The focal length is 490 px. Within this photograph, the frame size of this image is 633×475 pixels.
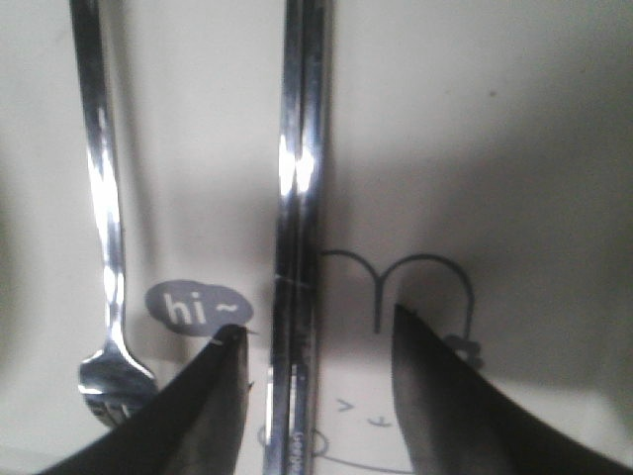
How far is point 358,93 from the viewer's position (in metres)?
0.107

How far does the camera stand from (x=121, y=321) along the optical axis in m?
0.137

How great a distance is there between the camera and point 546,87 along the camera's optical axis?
99 millimetres

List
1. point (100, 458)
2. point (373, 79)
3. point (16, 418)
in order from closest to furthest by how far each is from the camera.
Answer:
point (100, 458), point (373, 79), point (16, 418)

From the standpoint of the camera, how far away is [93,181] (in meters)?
0.129

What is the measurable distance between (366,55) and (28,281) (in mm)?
118

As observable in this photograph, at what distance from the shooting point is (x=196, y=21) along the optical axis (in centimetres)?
10.9

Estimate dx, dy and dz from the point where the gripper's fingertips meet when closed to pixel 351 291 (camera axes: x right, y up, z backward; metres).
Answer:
(0.007, 0.015, -0.009)

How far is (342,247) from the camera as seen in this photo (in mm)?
122

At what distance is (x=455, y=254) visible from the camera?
0.116 metres

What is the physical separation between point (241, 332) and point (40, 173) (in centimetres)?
7.3

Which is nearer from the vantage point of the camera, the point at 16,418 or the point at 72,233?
the point at 72,233

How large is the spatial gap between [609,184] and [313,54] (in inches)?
2.69

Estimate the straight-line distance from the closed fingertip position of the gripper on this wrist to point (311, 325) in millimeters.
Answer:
15

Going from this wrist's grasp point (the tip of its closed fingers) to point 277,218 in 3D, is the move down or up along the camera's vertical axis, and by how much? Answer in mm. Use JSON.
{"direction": "up", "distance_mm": 34}

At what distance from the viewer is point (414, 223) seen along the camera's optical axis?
0.115 metres

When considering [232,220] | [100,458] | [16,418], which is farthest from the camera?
[16,418]

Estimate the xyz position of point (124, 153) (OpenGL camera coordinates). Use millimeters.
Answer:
(-48, 18, -125)

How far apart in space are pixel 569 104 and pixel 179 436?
0.094 m

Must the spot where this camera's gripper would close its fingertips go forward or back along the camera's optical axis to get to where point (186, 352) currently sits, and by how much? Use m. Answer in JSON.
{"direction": "forward", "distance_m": 0.028}

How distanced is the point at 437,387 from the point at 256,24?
3.23 inches

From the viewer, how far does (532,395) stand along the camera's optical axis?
4.93 inches

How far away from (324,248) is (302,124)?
0.032 m

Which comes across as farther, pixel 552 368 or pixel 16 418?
pixel 16 418

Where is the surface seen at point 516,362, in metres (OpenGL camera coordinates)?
(0.051, -0.034, -0.123)

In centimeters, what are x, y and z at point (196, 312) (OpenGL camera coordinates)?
(-3.3, -2.4, -13.9)
